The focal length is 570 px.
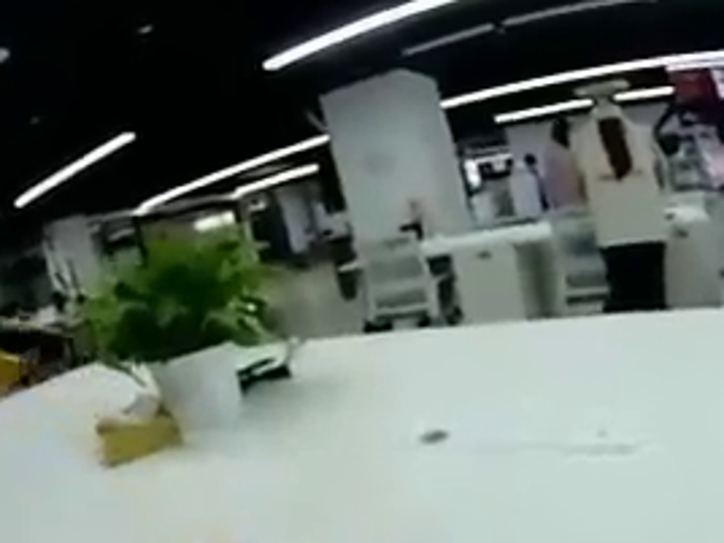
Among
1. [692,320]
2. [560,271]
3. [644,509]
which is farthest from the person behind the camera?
[560,271]

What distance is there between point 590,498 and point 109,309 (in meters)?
0.766

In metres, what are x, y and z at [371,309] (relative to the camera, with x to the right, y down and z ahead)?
(0.063, 0.252, 3.840)

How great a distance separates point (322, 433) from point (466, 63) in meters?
5.931

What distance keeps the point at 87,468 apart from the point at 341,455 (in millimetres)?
440

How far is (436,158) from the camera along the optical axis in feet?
18.831

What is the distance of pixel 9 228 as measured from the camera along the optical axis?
4.969 meters

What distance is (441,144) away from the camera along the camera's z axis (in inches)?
227.45

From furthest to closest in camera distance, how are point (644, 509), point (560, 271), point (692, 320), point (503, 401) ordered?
point (560, 271), point (692, 320), point (503, 401), point (644, 509)

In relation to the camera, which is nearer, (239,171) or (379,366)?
(379,366)

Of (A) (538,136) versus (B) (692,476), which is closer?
(B) (692,476)

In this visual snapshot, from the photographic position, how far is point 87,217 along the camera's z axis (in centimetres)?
523.4

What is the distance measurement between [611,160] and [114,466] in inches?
97.95

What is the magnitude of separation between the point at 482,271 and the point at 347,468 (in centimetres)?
273.1

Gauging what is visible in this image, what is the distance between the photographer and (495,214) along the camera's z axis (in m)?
5.690

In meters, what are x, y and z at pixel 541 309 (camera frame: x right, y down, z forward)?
(1.071, 0.187, 3.288)

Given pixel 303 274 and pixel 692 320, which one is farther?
pixel 303 274

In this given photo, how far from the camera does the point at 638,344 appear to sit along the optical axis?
86.3 cm

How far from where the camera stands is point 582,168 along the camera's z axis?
2608mm

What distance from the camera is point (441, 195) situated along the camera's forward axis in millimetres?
5728

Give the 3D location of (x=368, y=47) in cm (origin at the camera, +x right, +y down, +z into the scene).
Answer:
(13.2, -214.9, 517.3)

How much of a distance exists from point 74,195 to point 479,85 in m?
4.402

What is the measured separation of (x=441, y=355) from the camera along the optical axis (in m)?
1.058
